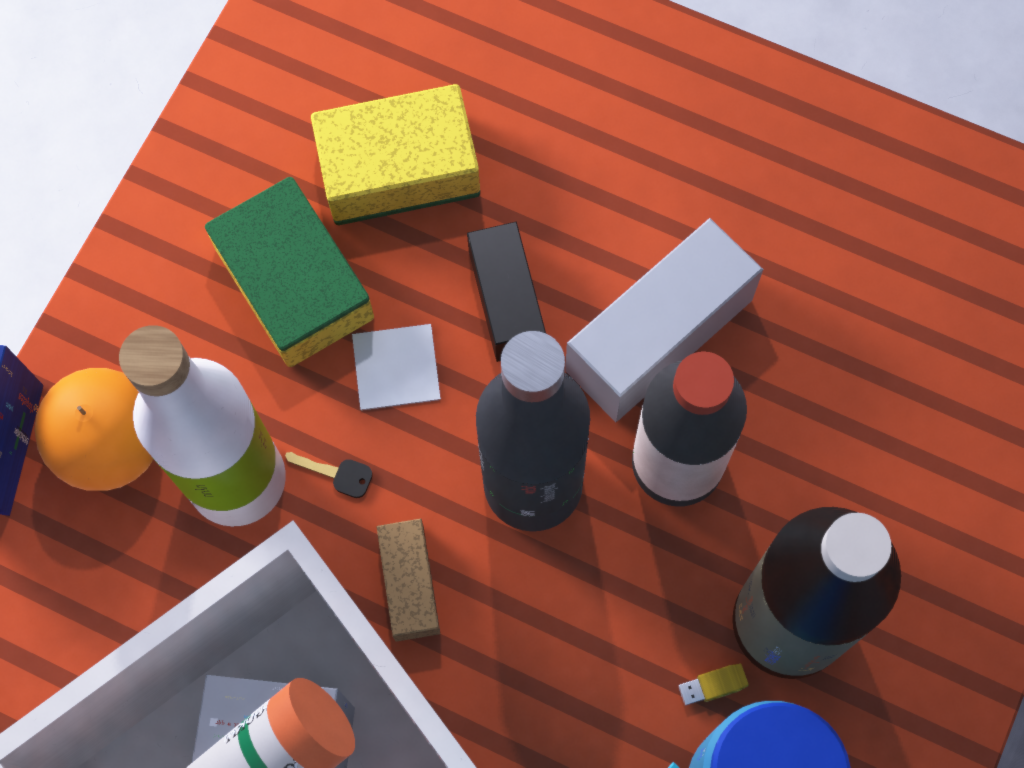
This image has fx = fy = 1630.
What's the depth to the block at (662,318), in inches? No need to be exact. Spell it out. -> thirty-eight inches
Between the point at (583,92) and the block at (662,318), what's the distance, in inches? No need to be exact. Spell it out. -> seven inches
Camera distance of the sponge at (396,154), in inches? No need to be exact. Spell it out. -> forty inches
what is distance of the point at (583,92) to the camera
Give it in inches. No need to be exact. Spell it out. -> forty-two inches
Find the distance between the bottle at (202,429) and the camera. Give it in inches. No need to be exact. Spell it out. -> thirty-three inches
